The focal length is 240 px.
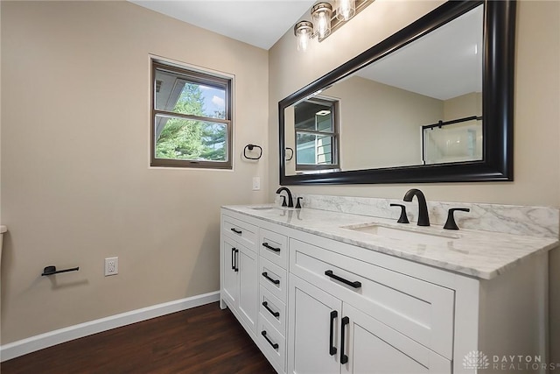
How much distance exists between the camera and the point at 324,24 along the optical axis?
161 centimetres

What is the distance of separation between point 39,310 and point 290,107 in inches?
90.2

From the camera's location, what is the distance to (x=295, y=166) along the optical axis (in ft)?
6.70

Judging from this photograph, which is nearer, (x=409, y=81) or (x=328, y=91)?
(x=409, y=81)

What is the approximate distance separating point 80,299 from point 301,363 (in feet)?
5.24

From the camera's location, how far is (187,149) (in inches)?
83.2

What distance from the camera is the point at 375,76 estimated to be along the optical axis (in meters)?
1.38

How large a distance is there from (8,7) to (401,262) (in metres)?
2.50

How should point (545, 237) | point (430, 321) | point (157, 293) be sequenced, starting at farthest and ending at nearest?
point (157, 293)
point (545, 237)
point (430, 321)

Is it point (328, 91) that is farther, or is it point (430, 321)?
point (328, 91)

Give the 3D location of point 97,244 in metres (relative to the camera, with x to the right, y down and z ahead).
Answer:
(-1.31, 0.41, 1.71)

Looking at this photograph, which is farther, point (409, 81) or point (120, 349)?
point (120, 349)

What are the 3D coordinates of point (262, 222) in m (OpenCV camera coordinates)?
(-0.10, 0.21, 1.37)

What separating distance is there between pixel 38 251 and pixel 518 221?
8.23 ft

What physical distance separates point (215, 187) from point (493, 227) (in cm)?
189

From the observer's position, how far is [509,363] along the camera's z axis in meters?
0.65

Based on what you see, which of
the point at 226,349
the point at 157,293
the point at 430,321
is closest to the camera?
the point at 430,321

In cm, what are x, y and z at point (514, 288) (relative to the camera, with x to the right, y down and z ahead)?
(64, 27, 64)

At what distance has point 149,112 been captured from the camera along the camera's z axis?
6.18 feet

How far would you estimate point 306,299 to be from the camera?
1026 mm

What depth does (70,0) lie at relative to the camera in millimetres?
1613

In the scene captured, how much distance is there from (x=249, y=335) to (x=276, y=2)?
2409mm

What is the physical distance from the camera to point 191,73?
212cm
